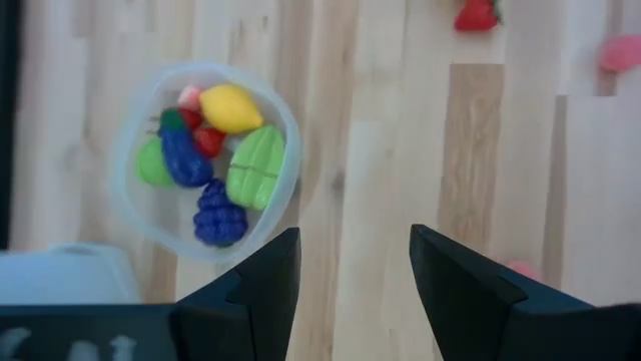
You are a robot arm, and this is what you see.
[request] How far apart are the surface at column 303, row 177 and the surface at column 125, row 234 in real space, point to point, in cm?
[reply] 21.4 cm.
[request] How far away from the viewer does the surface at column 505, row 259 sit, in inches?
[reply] 11.2 in.
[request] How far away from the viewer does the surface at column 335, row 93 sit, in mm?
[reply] 315 mm.
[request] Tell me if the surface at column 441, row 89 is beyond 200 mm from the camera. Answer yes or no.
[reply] Yes.
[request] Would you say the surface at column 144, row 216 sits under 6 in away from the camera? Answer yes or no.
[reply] No.
